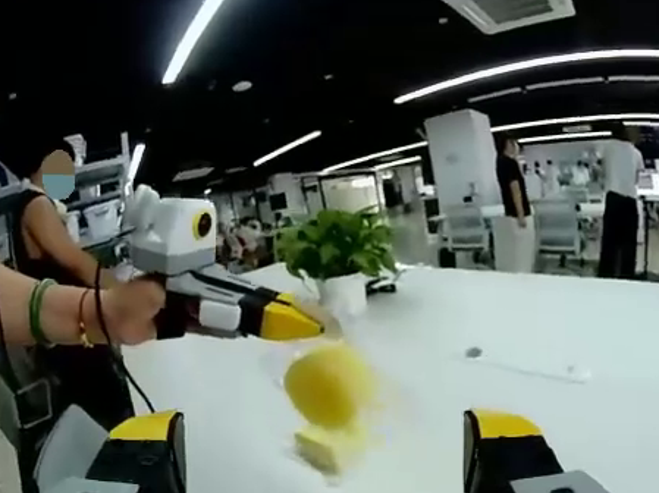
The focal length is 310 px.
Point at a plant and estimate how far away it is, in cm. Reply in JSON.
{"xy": [336, 244], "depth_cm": 85.2}
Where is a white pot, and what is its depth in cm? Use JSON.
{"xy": [342, 292], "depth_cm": 88.6}
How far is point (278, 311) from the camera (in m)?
0.238
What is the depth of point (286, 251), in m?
0.923
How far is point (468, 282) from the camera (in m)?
0.994
